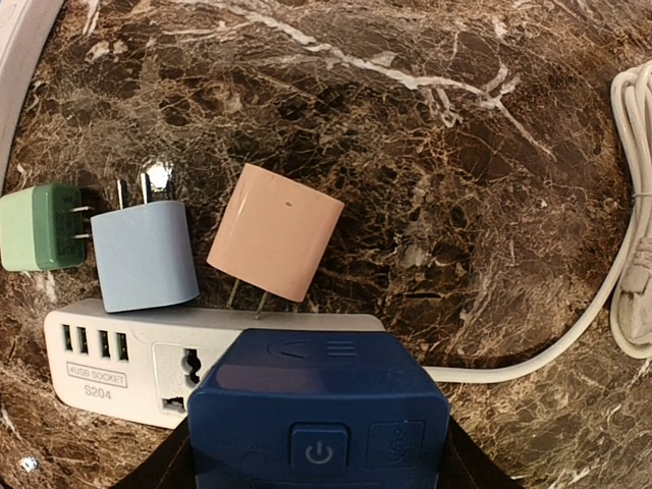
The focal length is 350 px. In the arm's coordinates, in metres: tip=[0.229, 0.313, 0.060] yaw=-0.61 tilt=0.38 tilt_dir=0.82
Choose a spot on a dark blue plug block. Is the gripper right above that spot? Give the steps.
Dark blue plug block: at (297, 410)
Where the gripper would land: (317, 422)
Gap right in the image ≈ -0.005 m
Gap up in the image ≈ 0.020 m
Image right, in the arm's axes = (cos(yaw), sin(yaw)) = (cos(-0.61), sin(-0.61)) = (0.820, -0.573)
Image up, in the arm's axes = (-sin(yaw), cos(yaw)) = (0.573, 0.820)
Move = gap right · image right + gap up · image up = -0.005 · (0.820, -0.573) + 0.020 · (0.573, 0.820) = (0.007, 0.019) m
New position = tip + move = (0.229, 0.313) + (0.007, 0.019) = (0.236, 0.332) m
Length of the move = √(0.007² + 0.019²) = 0.02025 m
Lined up (within 0.02 m)? 0.02025 ≥ 0.02, so no
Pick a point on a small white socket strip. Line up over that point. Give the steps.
Small white socket strip: at (127, 366)
Where the gripper would land: (317, 422)
Gap right in the image ≈ -0.078 m
Gap up in the image ≈ 0.000 m
Image right, in the arm's axes = (cos(yaw), sin(yaw)) = (cos(-0.61), sin(-0.61)) = (0.820, -0.573)
Image up, in the arm's axes = (-sin(yaw), cos(yaw)) = (0.573, 0.820)
Move = gap right · image right + gap up · image up = -0.078 · (0.820, -0.573) + 0.000 · (0.573, 0.820) = (-0.064, 0.045) m
New position = tip + move = (0.229, 0.313) + (-0.064, 0.045) = (0.165, 0.358) m
Length of the move = √((-0.064)² + 0.045²) = 0.078 m
Already lined up (within 0.02 m)? 0.078 ≥ 0.02, so no
